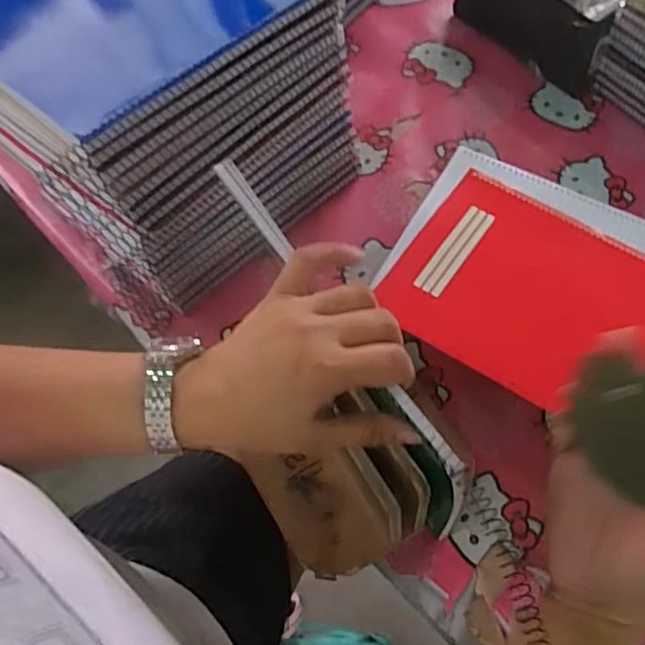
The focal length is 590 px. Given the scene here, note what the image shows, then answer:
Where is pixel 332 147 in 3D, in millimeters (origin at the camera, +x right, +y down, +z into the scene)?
(18, -164, 632)

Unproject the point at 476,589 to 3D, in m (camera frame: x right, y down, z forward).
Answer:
(0.124, 0.215, 0.431)

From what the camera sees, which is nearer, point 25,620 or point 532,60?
point 25,620

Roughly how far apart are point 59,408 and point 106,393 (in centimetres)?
2.7

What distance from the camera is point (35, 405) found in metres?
0.35

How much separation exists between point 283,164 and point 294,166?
0.044 feet

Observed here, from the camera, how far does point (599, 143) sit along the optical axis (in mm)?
666

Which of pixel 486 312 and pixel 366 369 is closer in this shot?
pixel 366 369

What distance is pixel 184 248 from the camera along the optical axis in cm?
57.0

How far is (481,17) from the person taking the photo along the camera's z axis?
0.75 m

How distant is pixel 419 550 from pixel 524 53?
59.9 centimetres

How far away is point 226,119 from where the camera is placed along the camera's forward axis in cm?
53.3

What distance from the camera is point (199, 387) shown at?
33.0 centimetres

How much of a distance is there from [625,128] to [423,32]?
0.28m

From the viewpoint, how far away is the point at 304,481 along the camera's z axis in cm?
49.5

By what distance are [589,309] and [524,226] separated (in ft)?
0.36

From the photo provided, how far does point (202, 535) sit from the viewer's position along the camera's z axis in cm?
49.7

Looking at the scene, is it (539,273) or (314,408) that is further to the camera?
(539,273)

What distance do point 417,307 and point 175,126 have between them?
23.3 cm

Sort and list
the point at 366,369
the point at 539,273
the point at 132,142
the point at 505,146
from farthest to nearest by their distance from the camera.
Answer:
the point at 505,146, the point at 539,273, the point at 132,142, the point at 366,369

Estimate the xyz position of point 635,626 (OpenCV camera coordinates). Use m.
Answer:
(0.166, 0.161, 0.266)

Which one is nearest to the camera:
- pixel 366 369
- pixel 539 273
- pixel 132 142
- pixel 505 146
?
pixel 366 369

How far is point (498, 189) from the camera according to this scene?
0.60 metres
